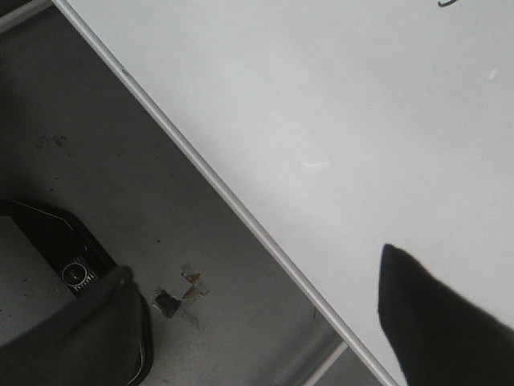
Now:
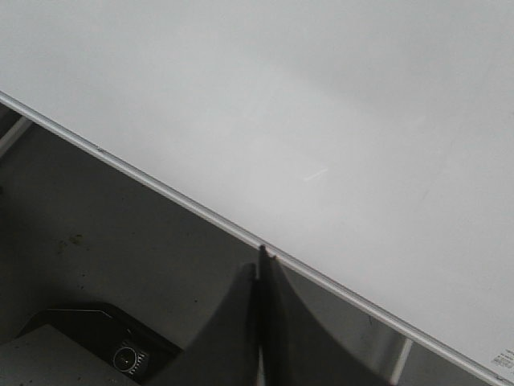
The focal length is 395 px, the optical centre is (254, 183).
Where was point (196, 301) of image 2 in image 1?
[159, 241]
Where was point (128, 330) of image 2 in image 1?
[85, 248]
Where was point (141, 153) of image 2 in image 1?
[167, 91]
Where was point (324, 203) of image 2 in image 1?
[334, 212]
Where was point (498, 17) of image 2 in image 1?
out of view
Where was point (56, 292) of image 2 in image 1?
[24, 185]
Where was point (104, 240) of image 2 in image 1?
[87, 151]
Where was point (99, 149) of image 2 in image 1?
[123, 70]
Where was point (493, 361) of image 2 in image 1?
out of view
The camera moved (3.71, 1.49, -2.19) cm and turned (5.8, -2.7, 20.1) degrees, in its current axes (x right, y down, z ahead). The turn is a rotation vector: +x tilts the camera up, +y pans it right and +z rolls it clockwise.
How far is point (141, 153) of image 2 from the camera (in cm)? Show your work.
In image 1: (167, 91)
Lens distortion: small
Corrected for the turn = (167, 91) rotated by (-5.8, 2.7, -20.1) degrees = (168, 163)
Disparity in x = 168 - 141 = 27 px
Pixels from centre = 168 - 254 = -86 px
Depth = (focal length × move right - pixels from centre × move ahead) / disparity = (395 × 3.71 - (-86) × (-2.19)) / 27 = (1465.45 - 188.34) / 27 = 1277.11 / 27 = 47.3 cm
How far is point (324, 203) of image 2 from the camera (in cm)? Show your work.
In image 1: (334, 212)
Lens distortion: small
Corrected for the turn = (334, 212) rotated by (-5.8, 2.7, -20.1) degrees = (366, 219)
Disparity in x = 366 - 324 = 42 px
Pixels from centre = 366 - 254 = 112 px
Depth = (focal length × move right - pixels from centre × move ahead) / disparity = (395 × 3.71 - 112 × (-2.19)) / 42 = (1465.45 - (-245.28)) / 42 = 1710.73 / 42 = 40.7 cm
